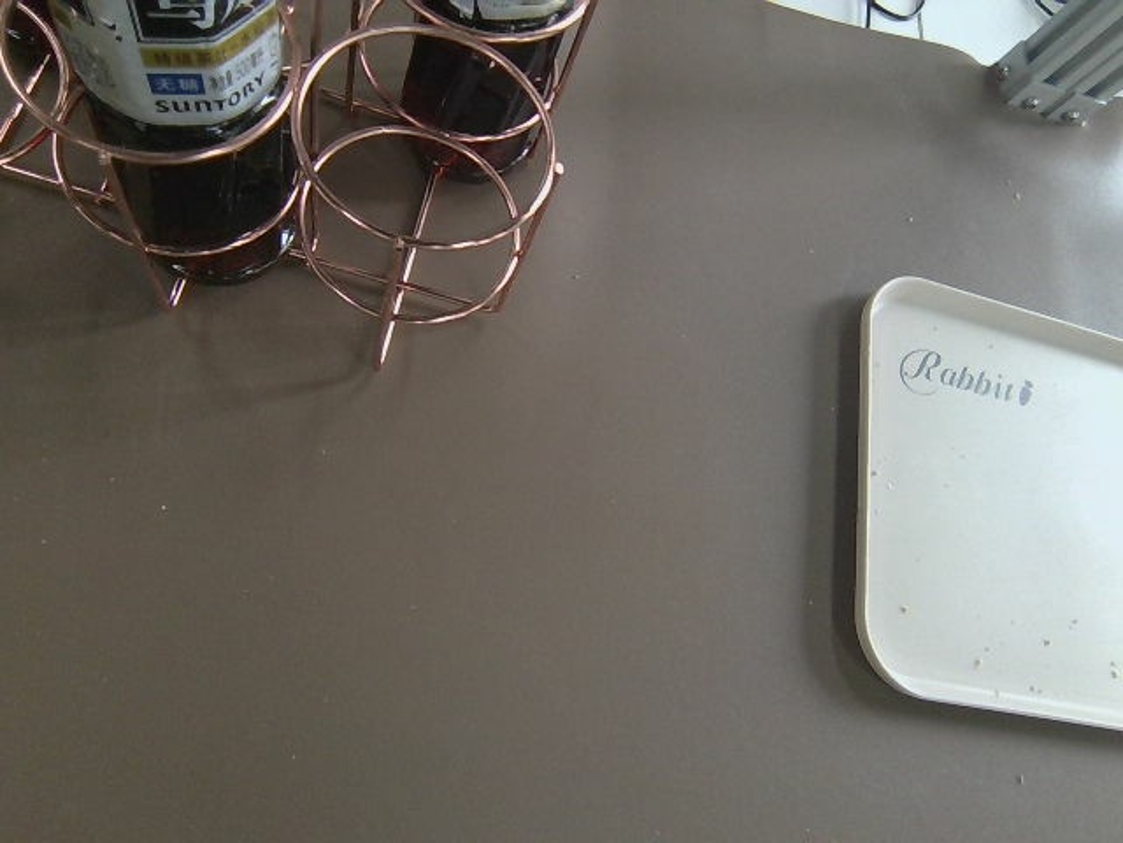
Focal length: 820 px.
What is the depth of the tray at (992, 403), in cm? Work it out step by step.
True size ≈ 22.1 cm
Edge pixels: (989, 299), (989, 708)
Apparent size = 708 − 299 = 409 px
Distance = focal length × true size / apparent size = 820 × 22.1 / 409 = 44.3 cm
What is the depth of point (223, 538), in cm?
32.4
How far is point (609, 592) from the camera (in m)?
0.36
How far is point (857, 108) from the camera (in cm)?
48.8
